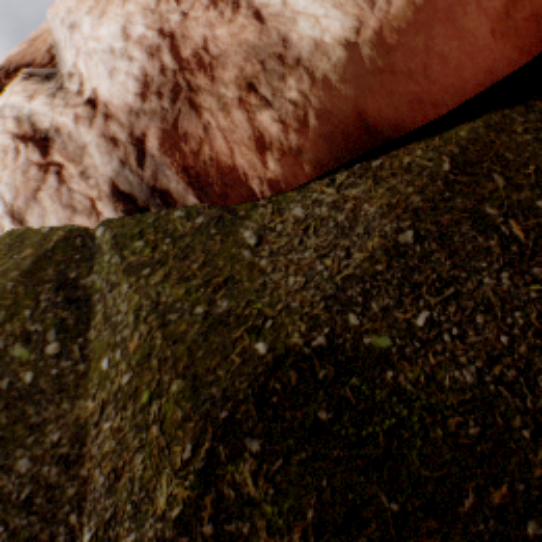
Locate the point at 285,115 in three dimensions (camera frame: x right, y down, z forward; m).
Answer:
(0.10, -0.95, 3.92)

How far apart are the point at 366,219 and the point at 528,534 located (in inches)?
63.7

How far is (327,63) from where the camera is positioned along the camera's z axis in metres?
3.92

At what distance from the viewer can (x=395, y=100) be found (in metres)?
3.80

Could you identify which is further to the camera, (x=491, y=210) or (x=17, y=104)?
(x=17, y=104)

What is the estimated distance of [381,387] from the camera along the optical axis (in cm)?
292

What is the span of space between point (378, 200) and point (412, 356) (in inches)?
36.8

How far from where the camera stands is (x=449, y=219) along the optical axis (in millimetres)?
3304

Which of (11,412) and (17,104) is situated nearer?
(11,412)

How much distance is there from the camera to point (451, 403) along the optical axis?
9.18ft

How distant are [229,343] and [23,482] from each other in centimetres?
113

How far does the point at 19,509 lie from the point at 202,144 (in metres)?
2.10

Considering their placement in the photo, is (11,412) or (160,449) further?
(11,412)

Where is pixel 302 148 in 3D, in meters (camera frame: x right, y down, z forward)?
(0.20, -0.74, 3.85)

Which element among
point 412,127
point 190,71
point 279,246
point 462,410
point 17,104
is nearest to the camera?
point 462,410

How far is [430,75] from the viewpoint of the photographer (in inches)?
149

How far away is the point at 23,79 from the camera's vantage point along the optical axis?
5.37 m

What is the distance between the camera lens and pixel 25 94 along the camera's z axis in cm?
508

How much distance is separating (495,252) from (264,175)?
1425 mm

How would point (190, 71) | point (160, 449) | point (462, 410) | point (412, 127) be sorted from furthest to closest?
point (190, 71), point (412, 127), point (160, 449), point (462, 410)

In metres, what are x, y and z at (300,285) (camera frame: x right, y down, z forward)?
(0.16, 0.05, 3.32)

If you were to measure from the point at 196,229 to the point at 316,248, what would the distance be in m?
0.79

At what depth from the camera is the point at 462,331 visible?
2.95 m
